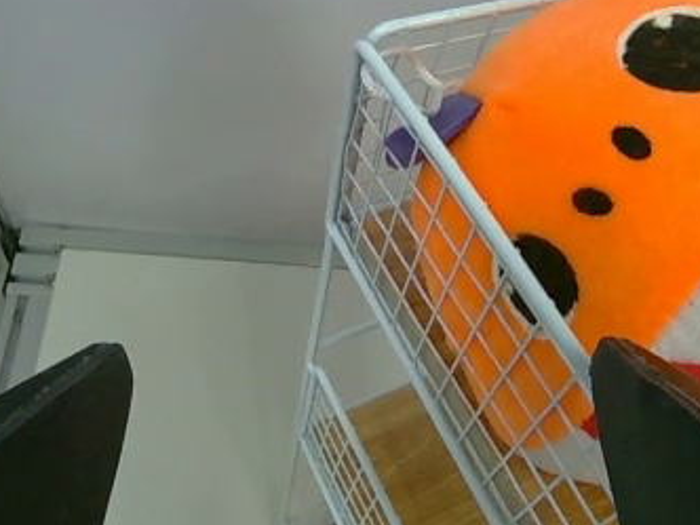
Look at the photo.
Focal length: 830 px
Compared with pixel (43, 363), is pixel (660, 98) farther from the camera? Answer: No.
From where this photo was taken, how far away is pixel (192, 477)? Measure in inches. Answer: 24.2 inches.
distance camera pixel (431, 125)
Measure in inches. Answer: 7.2 inches.
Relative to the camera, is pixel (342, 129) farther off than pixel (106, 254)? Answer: No.
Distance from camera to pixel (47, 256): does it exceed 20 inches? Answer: Yes.
